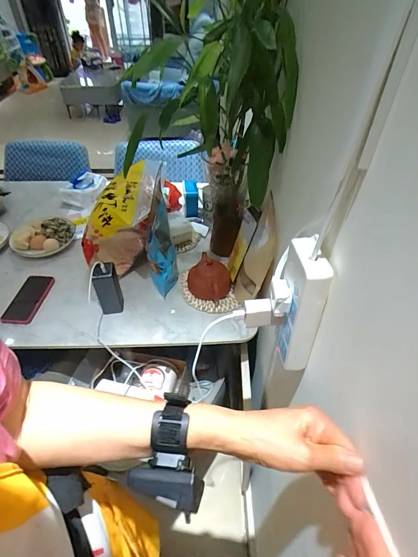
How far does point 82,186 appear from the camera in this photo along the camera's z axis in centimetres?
116.2

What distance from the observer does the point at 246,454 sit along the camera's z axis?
299mm

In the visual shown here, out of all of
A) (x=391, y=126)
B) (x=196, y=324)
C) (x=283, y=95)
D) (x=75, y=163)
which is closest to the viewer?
(x=391, y=126)

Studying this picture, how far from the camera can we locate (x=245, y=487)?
1.089m

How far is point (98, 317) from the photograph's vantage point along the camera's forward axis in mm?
806

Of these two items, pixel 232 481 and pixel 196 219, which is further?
pixel 232 481

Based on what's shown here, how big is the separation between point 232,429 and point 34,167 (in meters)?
1.442

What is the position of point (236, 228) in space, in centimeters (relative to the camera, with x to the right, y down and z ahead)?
(8.0, -14.9, 95.1)

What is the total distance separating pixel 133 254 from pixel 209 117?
387 millimetres

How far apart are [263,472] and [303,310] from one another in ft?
3.015

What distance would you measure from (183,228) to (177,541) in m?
1.014

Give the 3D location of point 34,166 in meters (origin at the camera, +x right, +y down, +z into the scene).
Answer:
(-0.738, -0.472, 1.367)

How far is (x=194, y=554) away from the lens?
3.380ft

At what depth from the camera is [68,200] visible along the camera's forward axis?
113.1cm

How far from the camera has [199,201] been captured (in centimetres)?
110.5

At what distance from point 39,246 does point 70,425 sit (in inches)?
30.56

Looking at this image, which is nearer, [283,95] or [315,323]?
[315,323]

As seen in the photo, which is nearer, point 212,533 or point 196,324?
point 196,324

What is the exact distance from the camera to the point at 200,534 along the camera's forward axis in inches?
42.33

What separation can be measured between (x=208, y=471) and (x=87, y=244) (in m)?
0.937

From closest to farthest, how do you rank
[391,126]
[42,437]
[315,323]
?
[391,126] → [42,437] → [315,323]

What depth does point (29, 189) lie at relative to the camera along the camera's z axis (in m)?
1.244

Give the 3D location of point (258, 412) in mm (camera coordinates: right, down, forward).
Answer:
(49, 134, 323)
